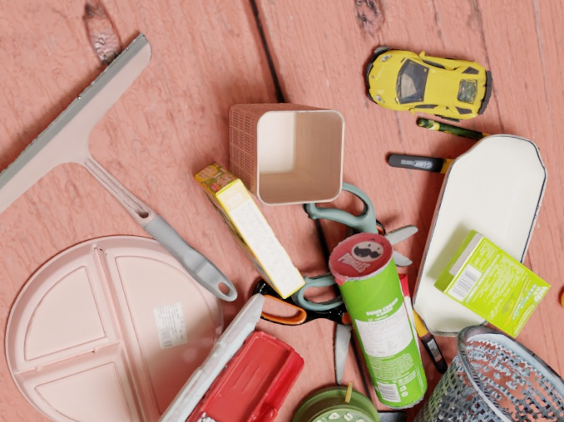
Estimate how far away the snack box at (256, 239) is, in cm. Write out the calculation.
Opposite edges: (208, 165), (295, 292)
Physical size across the line of sight ≈ 16.3 cm
Apparent size = √((295 − 208)² + (292 − 165)²) = 154 px
Focal length ≈ 760 px
Distance = focal length × physical size / apparent size = 760 × 16.3 / 154 = 80.4 cm
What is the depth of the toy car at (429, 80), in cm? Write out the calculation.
Opposite edges: (365, 72), (491, 95)
Physical size across the line of sight ≈ 14.4 cm
Apparent size = √((491 − 365)² + (95 − 72)²) = 128 px
Distance = focal length × physical size / apparent size = 760 × 14.4 / 128 = 85.5 cm
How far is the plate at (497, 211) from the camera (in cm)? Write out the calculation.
Opposite edges: (508, 134), (452, 336)
Physical size across the line of sight ≈ 26.2 cm
Apparent size = √((508 − 452)² + (336 − 134)²) = 210 px
Distance = focal length × physical size / apparent size = 760 × 26.2 / 210 = 94.8 cm
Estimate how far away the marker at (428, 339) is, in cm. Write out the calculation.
Opposite edges: (413, 313), (445, 372)
Physical size across the line of sight ≈ 8.8 cm
Apparent size = √((445 − 413)² + (372 − 313)²) = 67 px
Distance = focal length × physical size / apparent size = 760 × 8.8 / 67 = 99.8 cm
